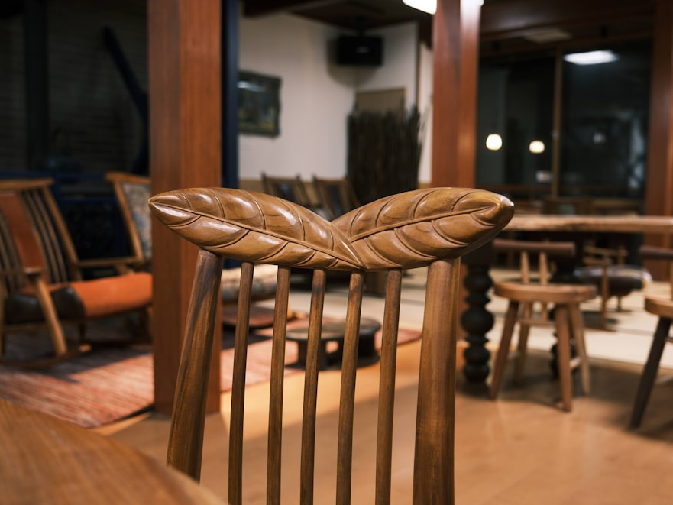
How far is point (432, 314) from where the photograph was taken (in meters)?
0.86

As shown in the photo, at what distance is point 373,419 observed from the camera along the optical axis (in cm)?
302

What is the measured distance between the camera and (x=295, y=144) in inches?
364

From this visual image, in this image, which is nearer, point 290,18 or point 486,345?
point 486,345

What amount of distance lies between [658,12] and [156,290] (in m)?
6.98

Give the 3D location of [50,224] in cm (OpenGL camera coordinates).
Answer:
(-186, 18, -440)

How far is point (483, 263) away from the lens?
11.5ft

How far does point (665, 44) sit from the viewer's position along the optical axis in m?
7.60

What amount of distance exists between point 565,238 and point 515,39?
669 cm

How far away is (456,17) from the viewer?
13.3ft

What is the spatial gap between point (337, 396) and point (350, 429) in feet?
8.13

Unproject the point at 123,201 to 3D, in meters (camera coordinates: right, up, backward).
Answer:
(-1.42, 0.34, -4.52)

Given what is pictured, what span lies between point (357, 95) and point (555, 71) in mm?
2862

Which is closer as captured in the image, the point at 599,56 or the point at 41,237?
the point at 41,237

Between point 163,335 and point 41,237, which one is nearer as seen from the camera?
point 163,335

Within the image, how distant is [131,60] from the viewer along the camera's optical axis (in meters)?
8.27

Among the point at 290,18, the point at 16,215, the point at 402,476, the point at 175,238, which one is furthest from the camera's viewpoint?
the point at 290,18

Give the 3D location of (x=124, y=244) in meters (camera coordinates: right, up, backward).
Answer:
(-1.74, 0.06, -5.57)

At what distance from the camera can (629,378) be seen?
12.2ft

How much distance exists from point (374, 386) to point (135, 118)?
6.04 m

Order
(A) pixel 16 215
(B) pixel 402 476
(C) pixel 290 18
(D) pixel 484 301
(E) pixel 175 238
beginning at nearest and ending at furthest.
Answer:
(B) pixel 402 476
(E) pixel 175 238
(D) pixel 484 301
(A) pixel 16 215
(C) pixel 290 18

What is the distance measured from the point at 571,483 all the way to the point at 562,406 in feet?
2.89

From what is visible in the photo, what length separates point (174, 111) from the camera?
290 centimetres
